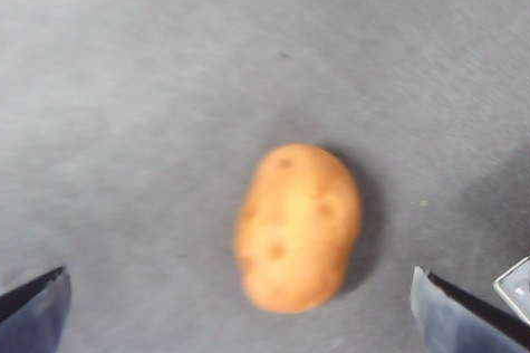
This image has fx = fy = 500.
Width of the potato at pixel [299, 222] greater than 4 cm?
yes
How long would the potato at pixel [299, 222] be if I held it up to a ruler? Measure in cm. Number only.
9.0
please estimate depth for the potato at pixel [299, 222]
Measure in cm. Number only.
25.1
